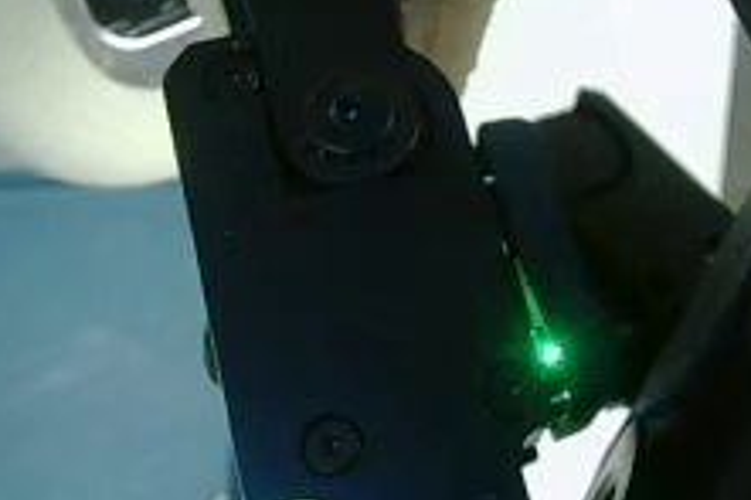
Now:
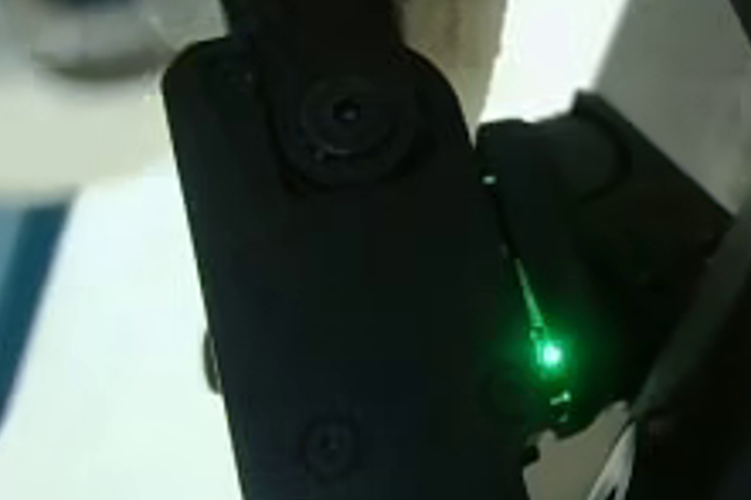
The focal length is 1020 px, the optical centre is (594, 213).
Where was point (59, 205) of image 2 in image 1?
hidden
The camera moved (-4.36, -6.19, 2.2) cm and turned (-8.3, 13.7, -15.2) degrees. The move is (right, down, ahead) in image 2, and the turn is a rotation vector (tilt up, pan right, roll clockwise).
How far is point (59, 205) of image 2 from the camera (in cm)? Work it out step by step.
In image 1: hidden, so can't triangulate
Estimated depth ≈ 33.9 cm
